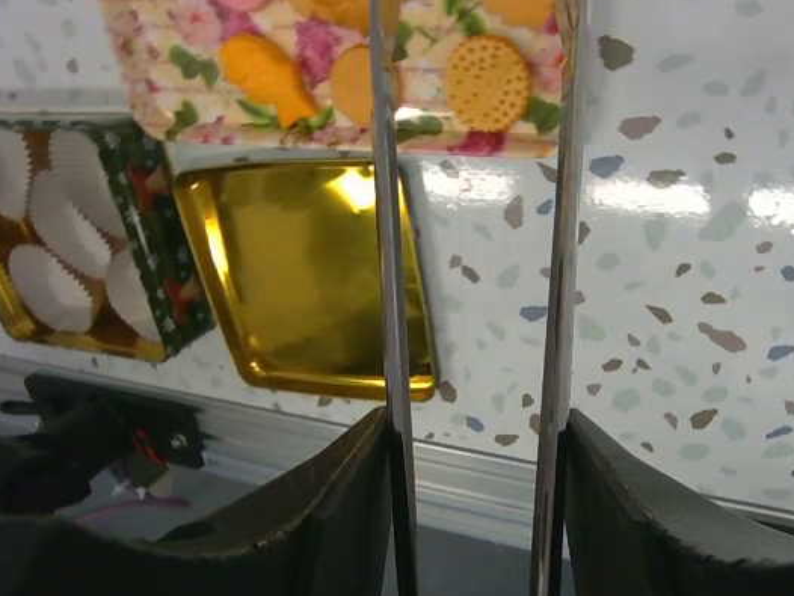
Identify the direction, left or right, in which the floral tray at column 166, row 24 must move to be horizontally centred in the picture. Right.
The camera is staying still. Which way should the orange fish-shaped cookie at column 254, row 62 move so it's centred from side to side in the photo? Right.
